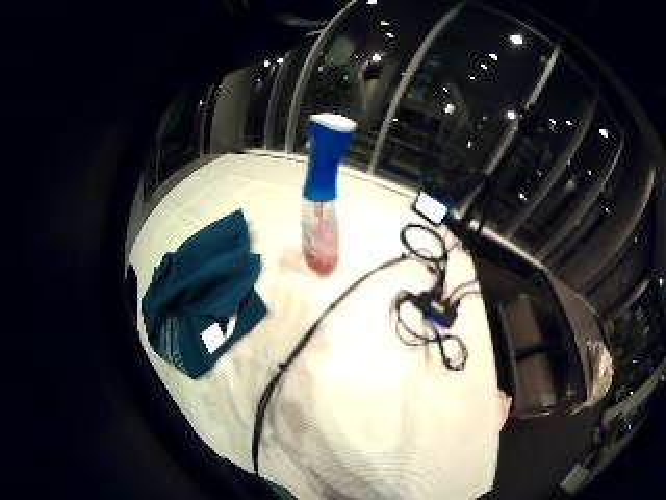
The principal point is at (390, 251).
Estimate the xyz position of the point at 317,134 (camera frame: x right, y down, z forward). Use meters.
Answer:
(-0.080, -0.129, 0.146)

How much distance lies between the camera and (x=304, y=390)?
159mm

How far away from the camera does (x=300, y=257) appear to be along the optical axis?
30.4 centimetres

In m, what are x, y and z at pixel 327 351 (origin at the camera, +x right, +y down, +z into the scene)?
(-0.093, 0.147, 0.215)

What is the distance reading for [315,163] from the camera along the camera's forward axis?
0.575 feet

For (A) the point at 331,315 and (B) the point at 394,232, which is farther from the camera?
(B) the point at 394,232

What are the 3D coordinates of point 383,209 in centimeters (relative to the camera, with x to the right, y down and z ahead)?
(-2.1, -13.6, 53.1)

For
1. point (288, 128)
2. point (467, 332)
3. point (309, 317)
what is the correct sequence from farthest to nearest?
point (288, 128) → point (467, 332) → point (309, 317)

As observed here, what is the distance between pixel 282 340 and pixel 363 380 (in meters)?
0.13

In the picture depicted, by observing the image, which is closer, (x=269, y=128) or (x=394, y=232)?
(x=394, y=232)

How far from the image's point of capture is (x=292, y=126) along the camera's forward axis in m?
1.27

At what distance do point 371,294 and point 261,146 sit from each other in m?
2.28

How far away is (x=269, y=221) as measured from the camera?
0.33 m

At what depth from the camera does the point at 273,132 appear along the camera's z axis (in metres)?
1.35

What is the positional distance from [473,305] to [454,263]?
13.8cm

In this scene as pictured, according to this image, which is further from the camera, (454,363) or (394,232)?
(394,232)

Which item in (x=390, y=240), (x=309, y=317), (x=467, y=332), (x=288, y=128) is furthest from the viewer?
(x=288, y=128)

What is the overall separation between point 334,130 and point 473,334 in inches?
17.29

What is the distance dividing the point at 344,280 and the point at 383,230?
19.5 cm

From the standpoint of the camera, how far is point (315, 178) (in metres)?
0.19

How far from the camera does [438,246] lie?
0.50 meters

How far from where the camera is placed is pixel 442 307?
0.32 m

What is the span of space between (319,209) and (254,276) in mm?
170
